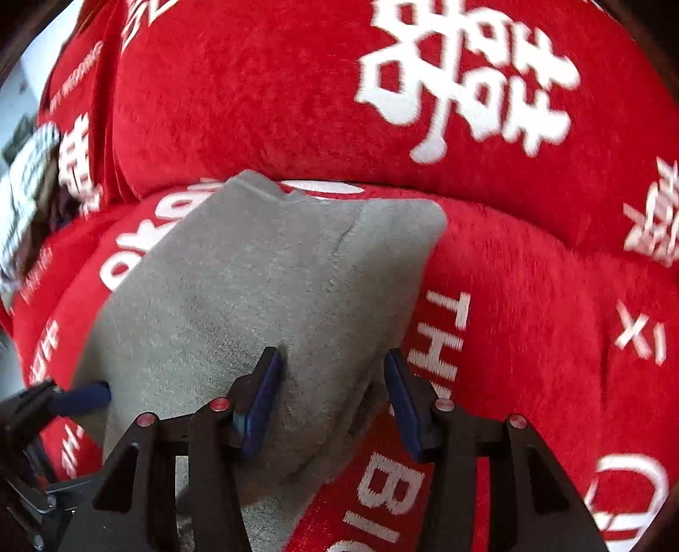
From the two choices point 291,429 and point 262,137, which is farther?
point 262,137

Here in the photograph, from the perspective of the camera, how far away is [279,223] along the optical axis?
209 mm

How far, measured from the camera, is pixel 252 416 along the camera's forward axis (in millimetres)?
73

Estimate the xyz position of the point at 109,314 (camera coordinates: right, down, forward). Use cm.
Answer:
(-17.5, 2.0, 14.7)

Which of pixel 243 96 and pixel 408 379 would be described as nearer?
pixel 408 379

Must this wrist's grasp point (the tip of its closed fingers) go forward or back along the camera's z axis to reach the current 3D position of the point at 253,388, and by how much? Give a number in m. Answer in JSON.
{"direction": "back", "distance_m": 0.042}

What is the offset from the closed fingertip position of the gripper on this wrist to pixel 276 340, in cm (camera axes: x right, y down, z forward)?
(-3.2, -0.9, 0.9)

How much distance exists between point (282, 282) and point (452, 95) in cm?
19.5

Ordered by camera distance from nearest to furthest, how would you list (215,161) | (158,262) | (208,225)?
(158,262), (208,225), (215,161)

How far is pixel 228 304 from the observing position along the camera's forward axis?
0.15 metres

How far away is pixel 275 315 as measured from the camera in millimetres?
150

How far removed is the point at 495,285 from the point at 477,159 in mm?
111

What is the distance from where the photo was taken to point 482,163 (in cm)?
18.4

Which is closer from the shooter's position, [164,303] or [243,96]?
[164,303]

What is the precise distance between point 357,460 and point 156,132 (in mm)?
422

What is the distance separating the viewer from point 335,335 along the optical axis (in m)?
0.14

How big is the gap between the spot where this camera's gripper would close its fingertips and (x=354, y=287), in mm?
49

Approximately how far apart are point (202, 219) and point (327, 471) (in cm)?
21.9

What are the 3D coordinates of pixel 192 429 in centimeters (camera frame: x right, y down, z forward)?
(-4.2, 4.2, 6.2)

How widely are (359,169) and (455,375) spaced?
8.27 inches

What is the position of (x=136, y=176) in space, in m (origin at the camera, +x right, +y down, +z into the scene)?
(-0.363, -0.209, 0.345)

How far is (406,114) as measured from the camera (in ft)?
0.57

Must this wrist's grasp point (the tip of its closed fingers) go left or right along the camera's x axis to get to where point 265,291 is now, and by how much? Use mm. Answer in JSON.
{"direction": "left", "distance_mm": 44}

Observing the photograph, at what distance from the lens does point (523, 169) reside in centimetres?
17.0

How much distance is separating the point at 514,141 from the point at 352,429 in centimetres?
24.4

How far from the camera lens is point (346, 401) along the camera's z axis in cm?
12.3

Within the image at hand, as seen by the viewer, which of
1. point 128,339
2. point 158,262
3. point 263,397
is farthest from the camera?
point 158,262
